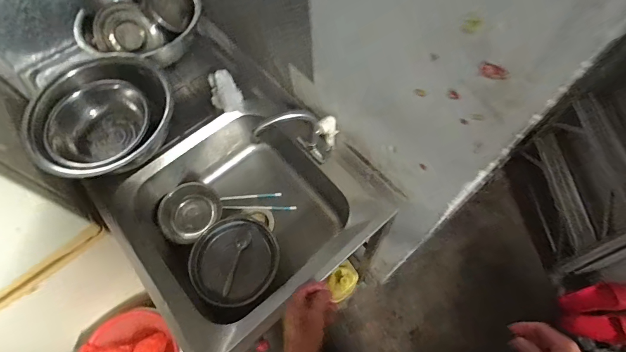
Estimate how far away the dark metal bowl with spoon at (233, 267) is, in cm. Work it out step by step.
Edge pixels: (188, 261), (279, 260)
True span parallel to the image plane ~ 22.2 cm
Span in pixels = sqrt((279 - 188)**2 + (261 - 260)**2) = 91 px
Focal length ~ 330 px
Distance = focal length * true span / span in pixels = 330 * 22.2 / 91 = 80.5 cm
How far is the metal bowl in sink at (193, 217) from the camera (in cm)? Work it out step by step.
Edge pixels: (163, 234), (212, 188)
True span parallel to the image plane ~ 18.1 cm
Span in pixels = sqrt((212 - 163)**2 + (234 - 188)**2) = 67 px
Distance = focal length * true span / span in pixels = 330 * 18.1 / 67 = 89.1 cm
